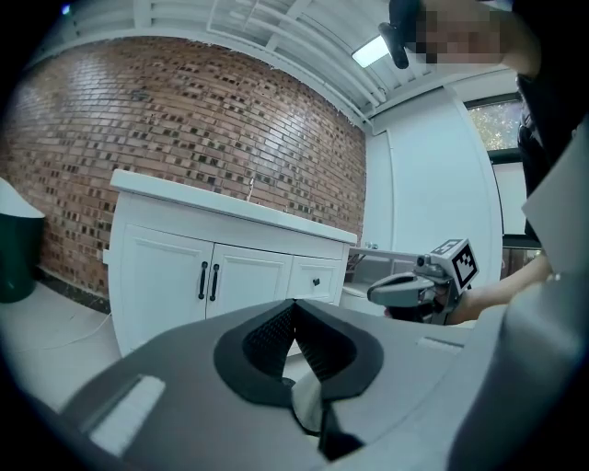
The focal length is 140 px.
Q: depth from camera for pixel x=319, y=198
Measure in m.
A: ~1.242m.
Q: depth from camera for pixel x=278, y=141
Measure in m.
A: ~1.014m.
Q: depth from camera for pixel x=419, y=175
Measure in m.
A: ~1.108m.
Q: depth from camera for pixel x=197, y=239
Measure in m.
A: ~0.375m.
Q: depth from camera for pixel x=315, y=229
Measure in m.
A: ~0.555m.
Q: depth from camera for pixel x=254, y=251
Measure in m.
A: ~0.469m.
